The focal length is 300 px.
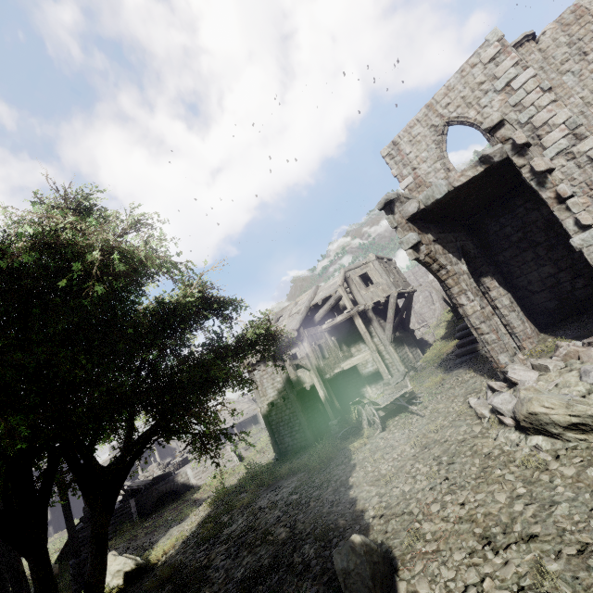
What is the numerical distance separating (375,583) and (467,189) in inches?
388

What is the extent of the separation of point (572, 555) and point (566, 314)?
34.6 ft

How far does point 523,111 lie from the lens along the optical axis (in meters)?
11.2

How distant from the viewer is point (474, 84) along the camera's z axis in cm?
1214

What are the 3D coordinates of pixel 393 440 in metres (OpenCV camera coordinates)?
(3.29, 4.89, 10.06)

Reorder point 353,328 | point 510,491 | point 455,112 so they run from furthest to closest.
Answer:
1. point 353,328
2. point 455,112
3. point 510,491

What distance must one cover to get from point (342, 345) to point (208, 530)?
12393 mm

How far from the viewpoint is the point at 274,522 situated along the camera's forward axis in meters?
9.28

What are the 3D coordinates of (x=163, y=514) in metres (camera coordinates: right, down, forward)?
(-9.32, 15.29, 20.78)

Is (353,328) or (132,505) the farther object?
(132,505)

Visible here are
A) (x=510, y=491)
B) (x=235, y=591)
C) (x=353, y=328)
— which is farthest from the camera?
(x=353, y=328)

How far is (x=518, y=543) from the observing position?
4.14m

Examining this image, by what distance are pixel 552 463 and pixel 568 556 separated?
1.80 metres

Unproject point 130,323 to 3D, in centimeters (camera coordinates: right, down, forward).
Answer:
(-337, 55, 600)

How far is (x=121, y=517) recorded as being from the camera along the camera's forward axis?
2181cm

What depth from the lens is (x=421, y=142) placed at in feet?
45.9

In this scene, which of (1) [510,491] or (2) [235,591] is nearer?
(1) [510,491]

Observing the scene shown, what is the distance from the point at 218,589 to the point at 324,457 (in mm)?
5902

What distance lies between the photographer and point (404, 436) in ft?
32.0

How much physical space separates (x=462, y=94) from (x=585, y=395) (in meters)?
12.5

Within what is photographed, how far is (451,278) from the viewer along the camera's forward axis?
30.6ft

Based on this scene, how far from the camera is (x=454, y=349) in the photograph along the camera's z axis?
723 inches
